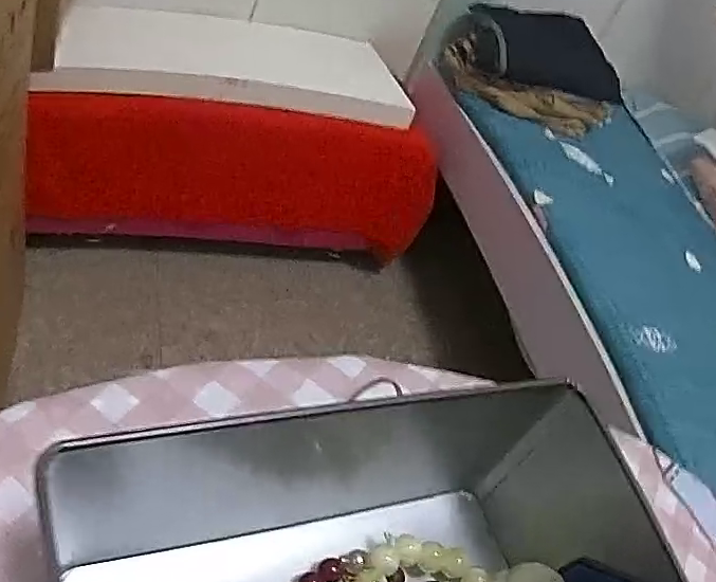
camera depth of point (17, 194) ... 35 in
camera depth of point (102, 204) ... 44 in
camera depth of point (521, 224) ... 42 in
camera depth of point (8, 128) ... 29 in
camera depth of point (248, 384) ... 9 in
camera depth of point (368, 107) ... 46 in
